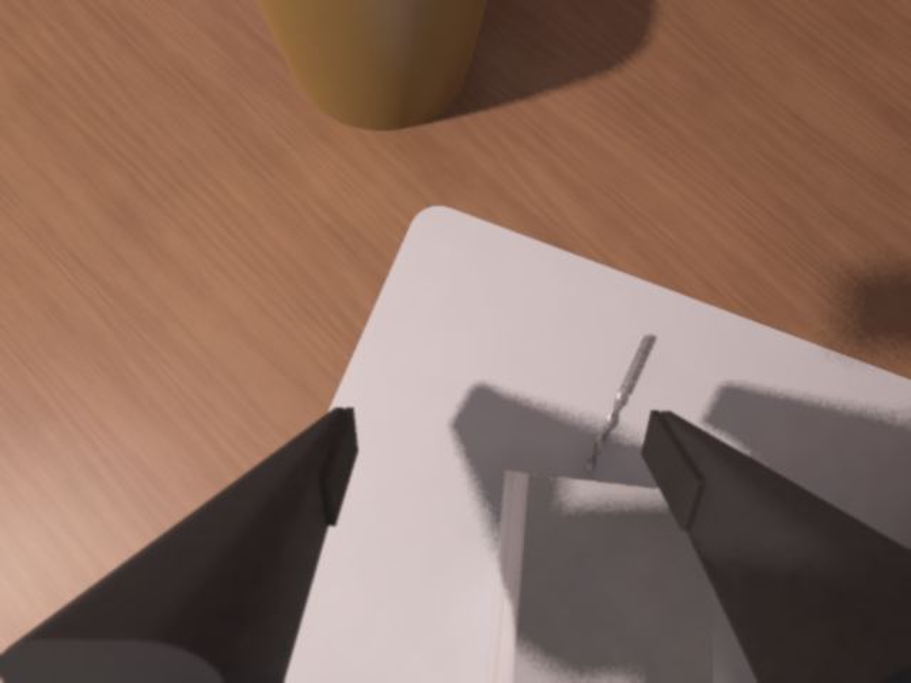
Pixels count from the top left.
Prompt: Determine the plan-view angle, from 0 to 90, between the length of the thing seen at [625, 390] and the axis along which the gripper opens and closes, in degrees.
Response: 62

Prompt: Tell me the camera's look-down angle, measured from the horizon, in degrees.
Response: 76

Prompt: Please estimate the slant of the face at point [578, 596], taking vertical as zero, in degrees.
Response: 90

